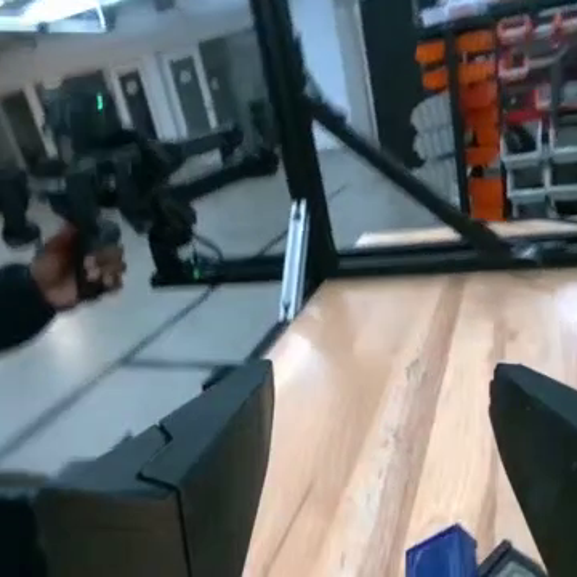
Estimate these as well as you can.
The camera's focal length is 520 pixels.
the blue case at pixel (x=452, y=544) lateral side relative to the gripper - Right.
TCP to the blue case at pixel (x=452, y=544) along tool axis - 0.096m.
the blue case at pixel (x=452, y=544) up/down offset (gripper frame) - 0.150m down.
